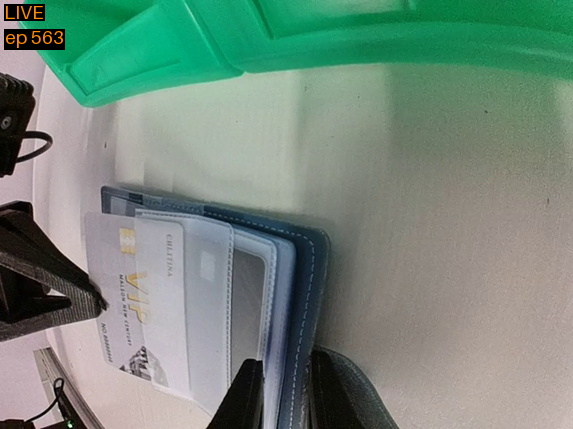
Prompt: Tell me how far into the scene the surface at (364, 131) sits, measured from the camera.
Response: It's about 0.083 m away.

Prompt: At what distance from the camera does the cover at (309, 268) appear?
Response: Somewhere near 0.089 m.

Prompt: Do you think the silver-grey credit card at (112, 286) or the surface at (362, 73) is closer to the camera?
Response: It's the surface at (362, 73).

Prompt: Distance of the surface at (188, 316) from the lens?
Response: 0.117 m from the camera.

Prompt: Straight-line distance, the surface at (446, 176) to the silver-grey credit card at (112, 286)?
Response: Around 0.147 m, point to point.

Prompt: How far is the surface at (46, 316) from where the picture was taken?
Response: It's roughly 0.120 m from the lens.

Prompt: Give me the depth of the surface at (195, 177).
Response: Estimated at 0.126 m.

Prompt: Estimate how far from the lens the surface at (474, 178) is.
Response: 0.066 m or so.

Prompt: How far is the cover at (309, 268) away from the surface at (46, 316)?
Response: Around 0.137 m.

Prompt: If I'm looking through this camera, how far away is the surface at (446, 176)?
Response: I'd say 0.070 m.

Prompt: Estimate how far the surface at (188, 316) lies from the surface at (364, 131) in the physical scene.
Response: Roughly 0.096 m.

